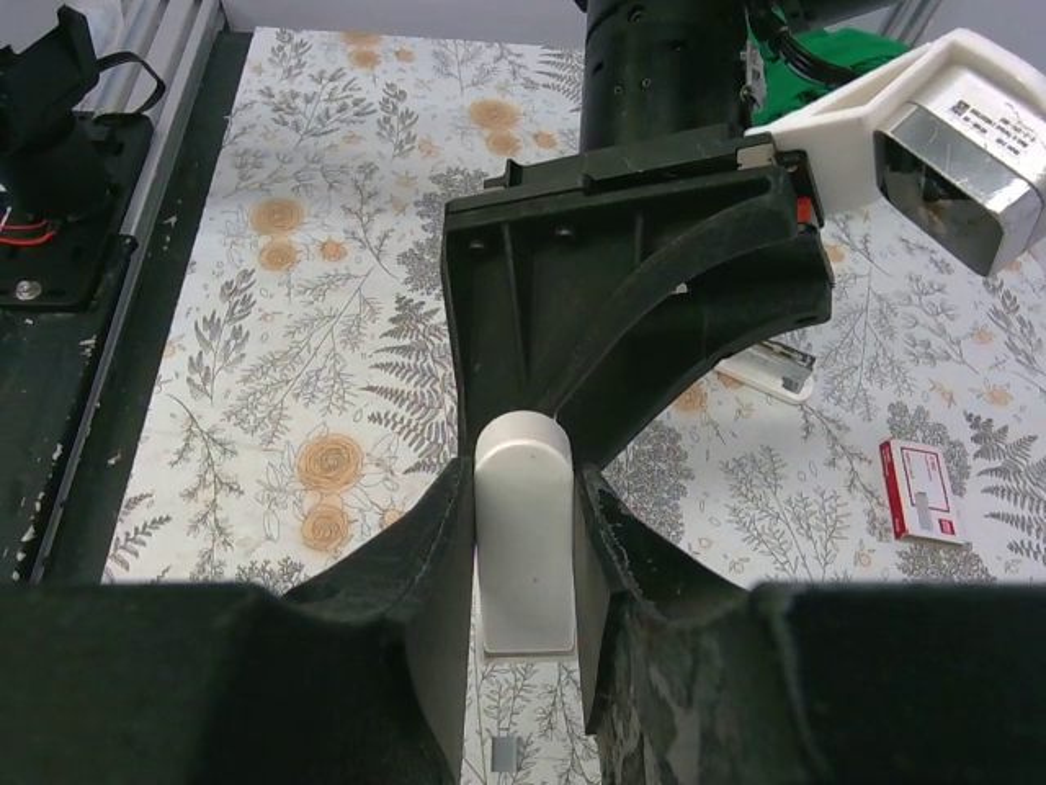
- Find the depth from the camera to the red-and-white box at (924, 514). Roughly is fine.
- 40 cm
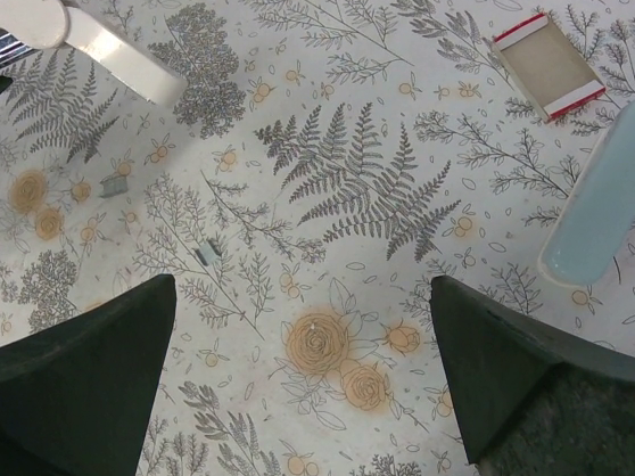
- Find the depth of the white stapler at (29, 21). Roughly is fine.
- 19 cm
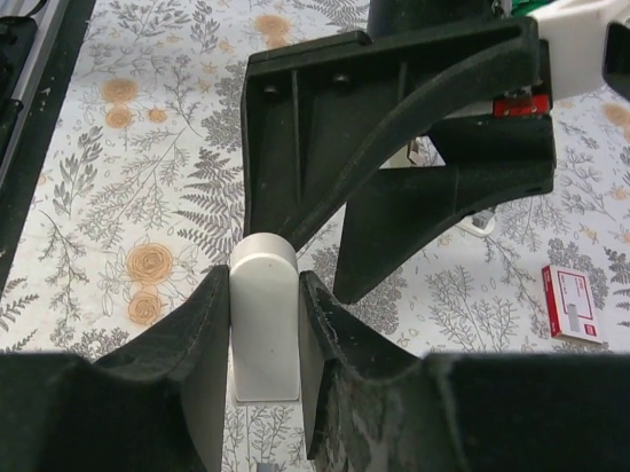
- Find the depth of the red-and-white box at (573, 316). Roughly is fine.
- 39 cm
